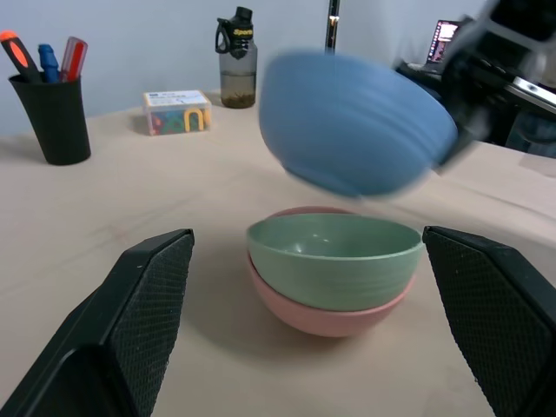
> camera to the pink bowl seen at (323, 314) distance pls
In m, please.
approximately 0.218 m
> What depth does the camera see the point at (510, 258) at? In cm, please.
approximately 7.2 cm
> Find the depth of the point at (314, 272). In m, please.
approximately 0.205 m
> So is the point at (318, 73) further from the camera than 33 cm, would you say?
no
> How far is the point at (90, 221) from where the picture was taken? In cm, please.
approximately 38.9 cm
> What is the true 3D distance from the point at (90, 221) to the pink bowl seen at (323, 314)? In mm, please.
approximately 302 mm
